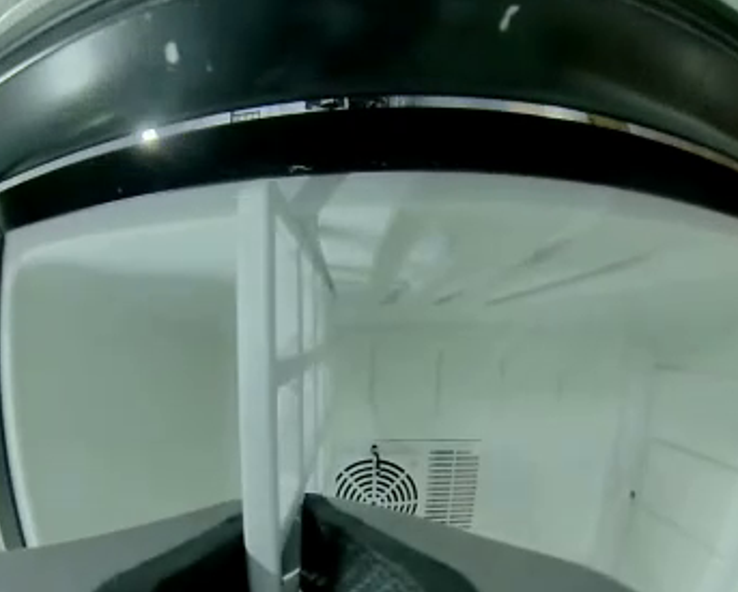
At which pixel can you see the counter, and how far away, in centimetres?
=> No counter visible
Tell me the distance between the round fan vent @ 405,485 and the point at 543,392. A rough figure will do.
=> 16 centimetres
